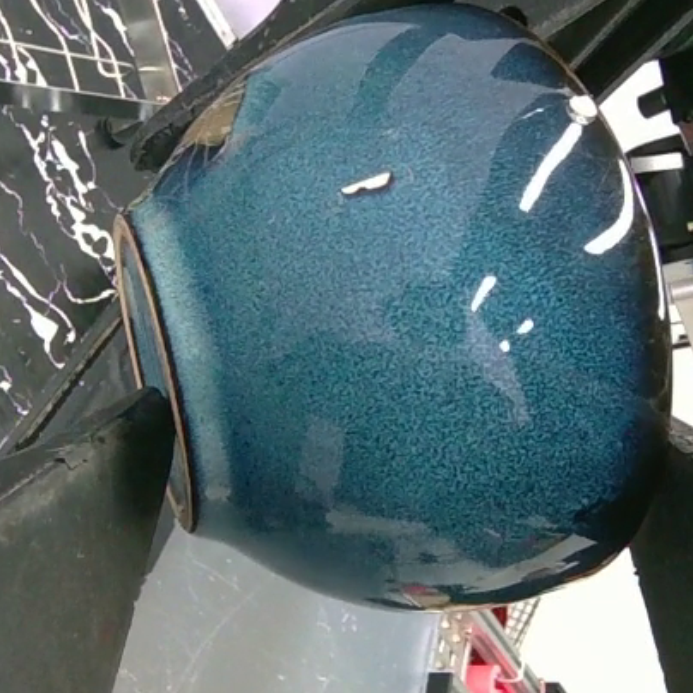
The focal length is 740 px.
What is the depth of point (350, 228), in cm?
10.3
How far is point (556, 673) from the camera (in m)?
1.037
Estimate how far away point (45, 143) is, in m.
0.482
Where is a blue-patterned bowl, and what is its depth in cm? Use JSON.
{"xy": [393, 290], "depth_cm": 10.1}
